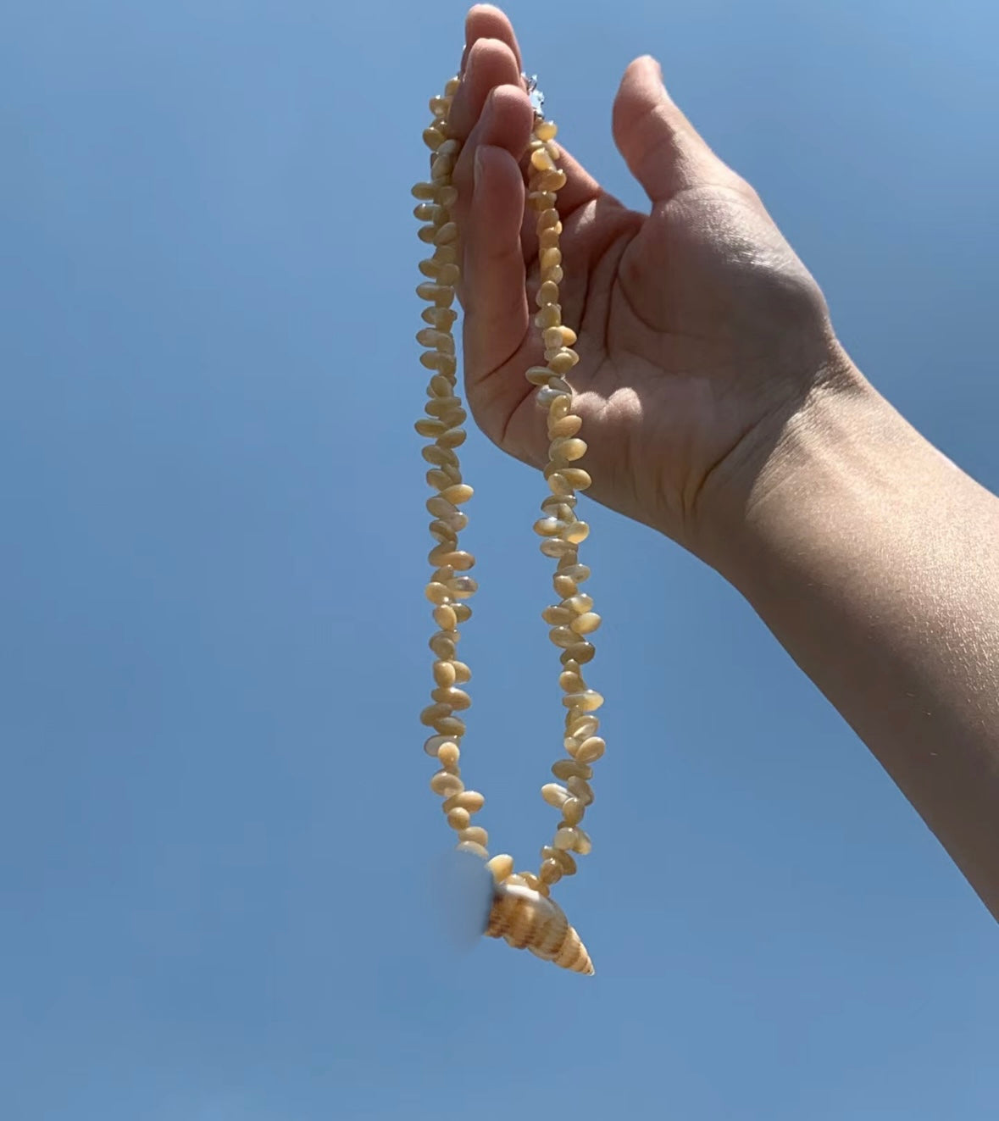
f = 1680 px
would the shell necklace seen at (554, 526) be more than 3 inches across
no
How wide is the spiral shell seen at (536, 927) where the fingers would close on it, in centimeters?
~1.3 centimeters
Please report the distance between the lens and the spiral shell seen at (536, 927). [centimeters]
~37.6 centimeters
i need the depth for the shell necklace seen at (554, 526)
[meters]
~0.413 meters
